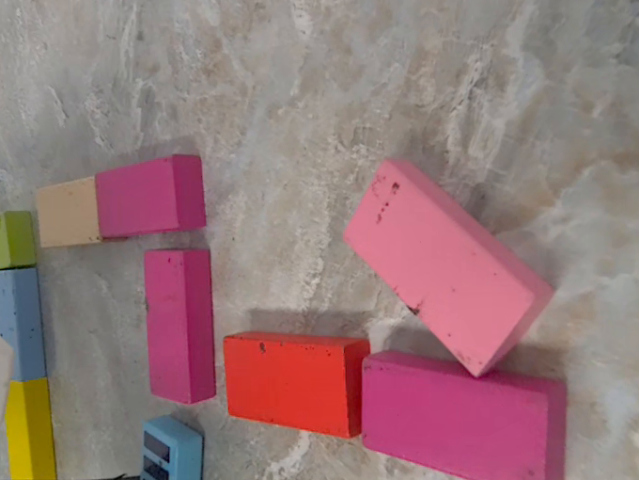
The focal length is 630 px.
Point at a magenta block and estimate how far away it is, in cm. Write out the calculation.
Position in the image: (480, 429)
Edge pixels: (362, 408), (565, 443)
Size in the image = sqrt((565 - 362)^2 + (443 - 408)^2) = 206 px
Actual size ≈ 6.3 cm
Distance = focal length * actual size / size in the image = 630 * 6.3 / 206 = 19.3 cm
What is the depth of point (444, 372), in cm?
18.8
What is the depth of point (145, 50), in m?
0.291
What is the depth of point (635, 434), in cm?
16.9
